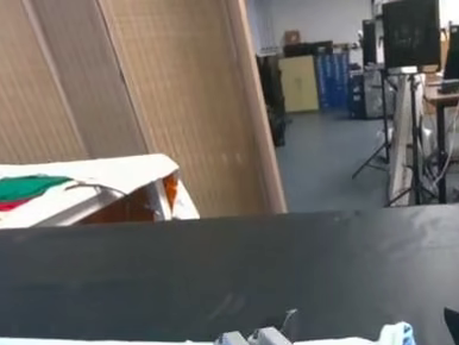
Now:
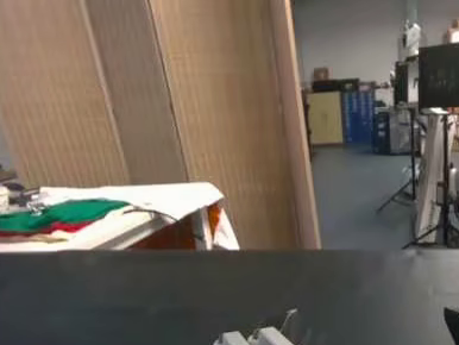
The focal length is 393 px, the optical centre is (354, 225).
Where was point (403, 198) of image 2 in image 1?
[378, 162]
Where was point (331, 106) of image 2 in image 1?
[304, 71]
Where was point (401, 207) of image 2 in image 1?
[376, 172]
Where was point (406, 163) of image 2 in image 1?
[379, 127]
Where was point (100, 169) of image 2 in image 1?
[54, 145]
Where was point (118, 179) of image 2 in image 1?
[73, 153]
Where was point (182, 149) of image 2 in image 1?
[138, 120]
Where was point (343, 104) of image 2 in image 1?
[316, 68]
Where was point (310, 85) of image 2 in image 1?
[282, 49]
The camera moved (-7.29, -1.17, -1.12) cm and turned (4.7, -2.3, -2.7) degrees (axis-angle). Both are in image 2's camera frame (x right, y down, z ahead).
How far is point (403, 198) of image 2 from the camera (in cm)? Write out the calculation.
Match in image 1: (378, 162)
Lens distortion: small
Without the rotation = (378, 162) rotated by (-4.7, 2.3, 2.7) degrees = (396, 196)
Shift in x = 396 - 403 = -7 px, too small to triangulate
Estimated depth ≈ 383.9 cm
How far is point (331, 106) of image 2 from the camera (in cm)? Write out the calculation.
Match in image 1: (304, 71)
Lens distortion: small
Without the rotation = (304, 71) rotated by (-4.7, 2.3, 2.7) degrees = (327, 106)
Shift in x = 327 - 331 = -4 px, too small to triangulate
Estimated depth ≈ 651.8 cm
